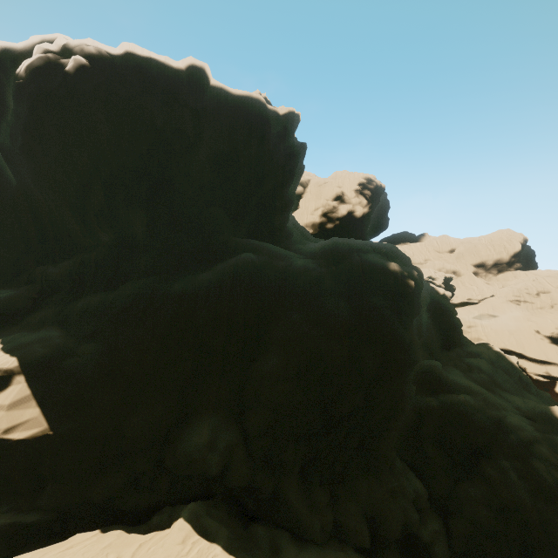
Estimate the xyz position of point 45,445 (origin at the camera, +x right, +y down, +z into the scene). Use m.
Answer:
(-13.87, 9.93, 16.59)

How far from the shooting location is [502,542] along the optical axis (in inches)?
722

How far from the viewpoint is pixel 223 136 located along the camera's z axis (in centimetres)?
3088

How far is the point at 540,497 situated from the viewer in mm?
19016

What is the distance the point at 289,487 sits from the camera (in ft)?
61.3

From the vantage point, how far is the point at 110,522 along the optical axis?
17953mm

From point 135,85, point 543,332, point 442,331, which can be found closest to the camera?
point 135,85

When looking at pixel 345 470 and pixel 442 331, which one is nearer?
pixel 345 470

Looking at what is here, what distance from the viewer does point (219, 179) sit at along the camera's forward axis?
30.9m

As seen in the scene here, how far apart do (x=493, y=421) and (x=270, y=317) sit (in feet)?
69.8

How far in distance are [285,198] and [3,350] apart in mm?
29720

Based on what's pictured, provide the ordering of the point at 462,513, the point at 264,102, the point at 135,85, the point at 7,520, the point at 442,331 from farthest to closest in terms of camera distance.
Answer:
the point at 442,331 > the point at 264,102 > the point at 135,85 > the point at 462,513 > the point at 7,520

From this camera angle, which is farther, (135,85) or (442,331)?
(442,331)

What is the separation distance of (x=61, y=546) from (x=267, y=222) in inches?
1211

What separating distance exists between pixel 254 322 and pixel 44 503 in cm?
1721

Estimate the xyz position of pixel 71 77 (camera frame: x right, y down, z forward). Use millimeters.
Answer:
(-15725, -15328, 21188)

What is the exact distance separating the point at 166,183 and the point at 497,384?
4077 centimetres

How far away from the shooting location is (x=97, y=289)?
2580 cm

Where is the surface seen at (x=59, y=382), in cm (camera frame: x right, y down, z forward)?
(-1464, 690, 1862)

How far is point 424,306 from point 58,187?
36529mm

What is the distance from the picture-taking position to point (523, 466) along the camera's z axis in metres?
20.6

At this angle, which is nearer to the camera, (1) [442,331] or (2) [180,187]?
(2) [180,187]

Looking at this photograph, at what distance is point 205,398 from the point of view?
2186cm
